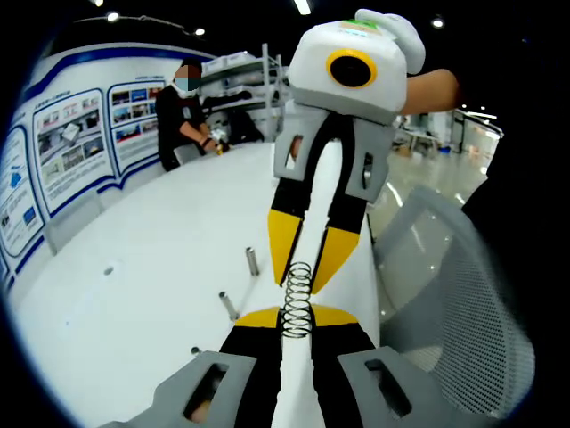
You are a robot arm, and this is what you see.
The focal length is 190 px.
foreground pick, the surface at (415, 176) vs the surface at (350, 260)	The surface at (350, 260).
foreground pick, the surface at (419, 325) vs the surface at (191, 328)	The surface at (419, 325).
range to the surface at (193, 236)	0.428 m.
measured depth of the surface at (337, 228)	0.111 m.
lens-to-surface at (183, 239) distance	0.421 m.
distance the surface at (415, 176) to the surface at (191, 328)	3.390 m.
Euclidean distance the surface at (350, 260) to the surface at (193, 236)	0.368 m.
